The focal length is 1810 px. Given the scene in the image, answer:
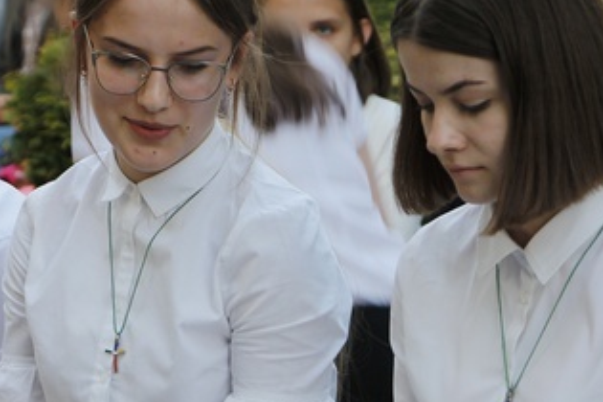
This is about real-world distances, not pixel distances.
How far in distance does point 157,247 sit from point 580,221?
27.2 inches

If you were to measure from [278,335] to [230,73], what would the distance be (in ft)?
1.41

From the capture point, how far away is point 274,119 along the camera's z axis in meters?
4.12

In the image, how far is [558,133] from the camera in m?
2.43

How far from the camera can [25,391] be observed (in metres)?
2.90

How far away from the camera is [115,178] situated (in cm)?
290

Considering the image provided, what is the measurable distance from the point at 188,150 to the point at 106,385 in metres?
0.39

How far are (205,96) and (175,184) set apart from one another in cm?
15

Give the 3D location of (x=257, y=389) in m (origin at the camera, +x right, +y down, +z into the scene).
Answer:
(-0.07, 0.29, 2.74)

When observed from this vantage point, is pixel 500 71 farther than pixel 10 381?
No

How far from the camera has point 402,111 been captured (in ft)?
8.90

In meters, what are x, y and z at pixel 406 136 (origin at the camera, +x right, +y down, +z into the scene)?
(0.16, -0.10, 2.70)

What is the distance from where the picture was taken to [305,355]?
109 inches

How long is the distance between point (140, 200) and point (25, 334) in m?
0.30

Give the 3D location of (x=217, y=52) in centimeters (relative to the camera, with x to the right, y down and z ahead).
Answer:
(-13, -23, 281)

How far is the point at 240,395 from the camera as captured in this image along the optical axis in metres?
2.74

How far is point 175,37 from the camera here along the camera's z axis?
276 centimetres

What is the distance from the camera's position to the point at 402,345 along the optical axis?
265 cm

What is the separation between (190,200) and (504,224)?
58 centimetres
